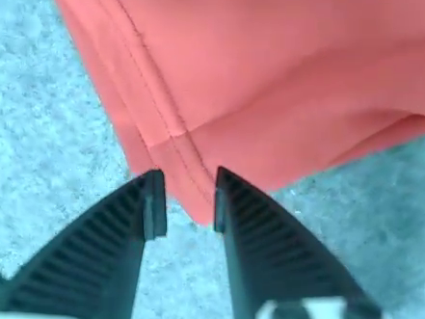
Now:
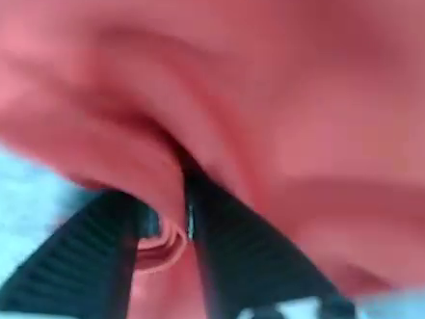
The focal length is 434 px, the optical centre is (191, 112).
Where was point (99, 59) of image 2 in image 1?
out of view
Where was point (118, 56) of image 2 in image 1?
out of view
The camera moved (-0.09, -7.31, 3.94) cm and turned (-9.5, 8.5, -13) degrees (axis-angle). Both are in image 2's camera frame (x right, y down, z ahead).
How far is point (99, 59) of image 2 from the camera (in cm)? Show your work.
Same point in image 1: out of view, so can't triangulate
Depth by eye: about 11.0 cm
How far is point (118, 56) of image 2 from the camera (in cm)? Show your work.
Same point in image 1: out of view, so can't triangulate
Depth by eye: about 11.0 cm
